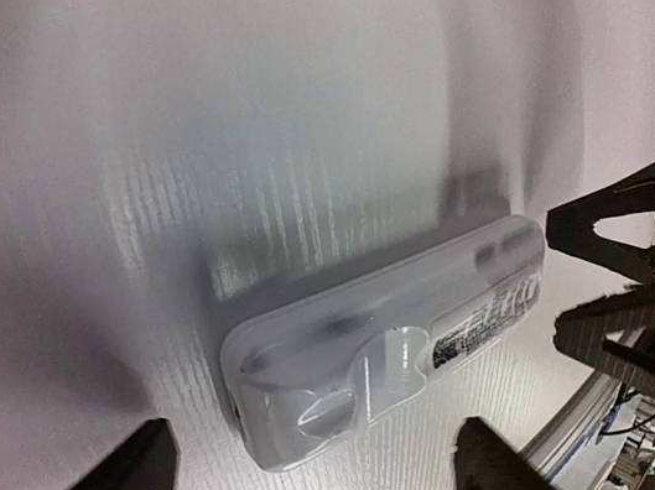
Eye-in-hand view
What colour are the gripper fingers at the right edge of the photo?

Black

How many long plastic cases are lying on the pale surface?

Just one

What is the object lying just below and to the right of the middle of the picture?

It is a long, pale plastic case or package with rounded corners and a printed label on its side.

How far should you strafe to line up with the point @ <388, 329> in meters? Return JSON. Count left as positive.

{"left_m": -0.020}

